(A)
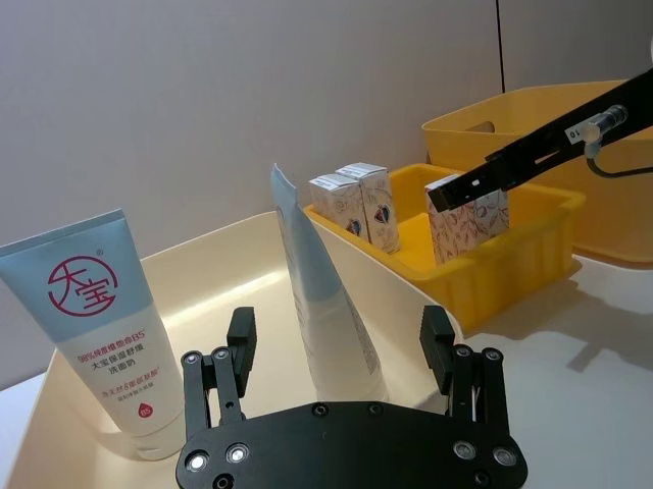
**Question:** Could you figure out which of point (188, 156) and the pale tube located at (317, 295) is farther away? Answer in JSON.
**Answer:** {"estimate": "point (188, 156)"}

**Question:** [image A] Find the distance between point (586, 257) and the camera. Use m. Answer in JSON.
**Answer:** {"estimate_m": 0.378}

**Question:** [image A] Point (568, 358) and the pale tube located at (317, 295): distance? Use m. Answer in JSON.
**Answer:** {"estimate_m": 0.196}

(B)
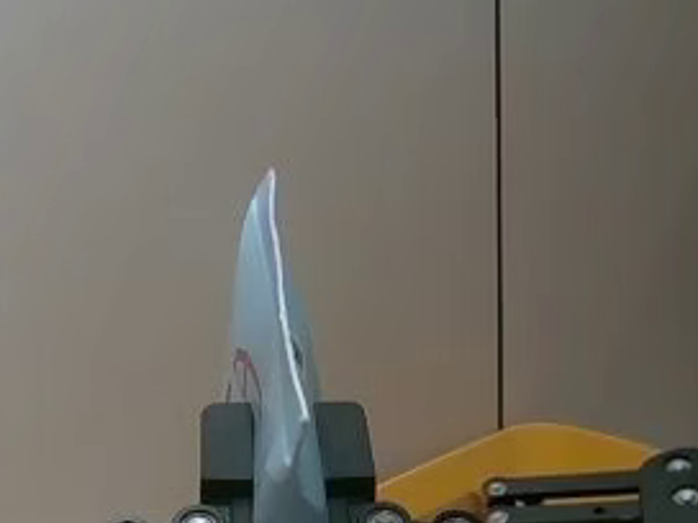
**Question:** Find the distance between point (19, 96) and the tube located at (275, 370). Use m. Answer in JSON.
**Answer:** {"estimate_m": 0.290}

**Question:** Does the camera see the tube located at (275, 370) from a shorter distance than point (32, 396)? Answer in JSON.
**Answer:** {"estimate": true}

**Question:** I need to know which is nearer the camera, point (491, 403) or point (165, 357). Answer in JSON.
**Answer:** {"estimate": "point (165, 357)"}

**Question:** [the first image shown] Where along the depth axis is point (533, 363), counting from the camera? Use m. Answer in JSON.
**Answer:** {"estimate_m": 0.285}

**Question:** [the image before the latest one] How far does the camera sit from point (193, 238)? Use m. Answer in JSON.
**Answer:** {"estimate_m": 0.467}

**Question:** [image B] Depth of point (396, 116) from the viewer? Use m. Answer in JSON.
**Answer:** {"estimate_m": 0.558}

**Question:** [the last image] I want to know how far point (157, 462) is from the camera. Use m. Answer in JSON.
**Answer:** {"estimate_m": 0.483}

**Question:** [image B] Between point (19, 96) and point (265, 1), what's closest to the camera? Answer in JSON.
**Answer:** {"estimate": "point (19, 96)"}

